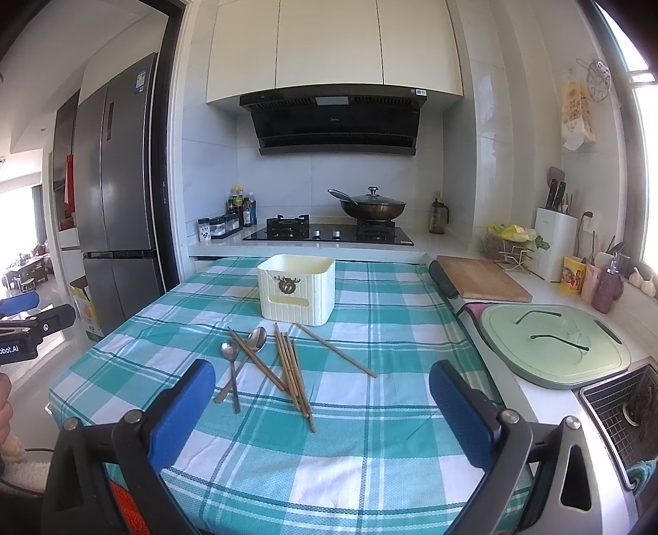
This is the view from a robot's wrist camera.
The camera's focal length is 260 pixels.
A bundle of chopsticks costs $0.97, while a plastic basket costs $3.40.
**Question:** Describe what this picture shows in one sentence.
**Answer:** Two gripper arms with blue pads reach over a checked cloth holding chopsticks, spoons and a small plastic basket in a kitchen.

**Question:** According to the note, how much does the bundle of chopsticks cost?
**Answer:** $0.97

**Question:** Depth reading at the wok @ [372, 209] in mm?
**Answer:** 1118 mm

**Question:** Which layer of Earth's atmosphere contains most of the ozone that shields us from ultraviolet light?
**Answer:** The stratosphere

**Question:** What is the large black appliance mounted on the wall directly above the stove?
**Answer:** It is a range hood.

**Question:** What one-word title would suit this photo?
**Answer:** Kitchen

